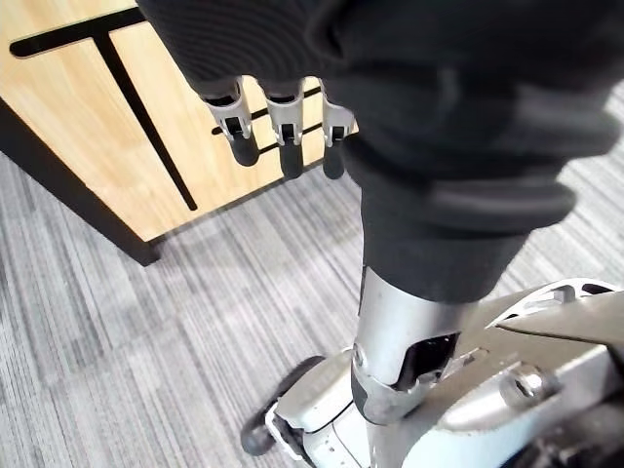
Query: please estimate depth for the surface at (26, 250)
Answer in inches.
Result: 23.8 in
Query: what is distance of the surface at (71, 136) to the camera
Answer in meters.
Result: 0.326 m
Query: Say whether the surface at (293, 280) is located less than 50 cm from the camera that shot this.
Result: no
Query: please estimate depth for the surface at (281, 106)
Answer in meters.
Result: 0.142 m
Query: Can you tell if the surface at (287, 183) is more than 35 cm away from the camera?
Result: yes
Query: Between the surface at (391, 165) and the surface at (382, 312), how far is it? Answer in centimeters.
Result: 4.2 cm
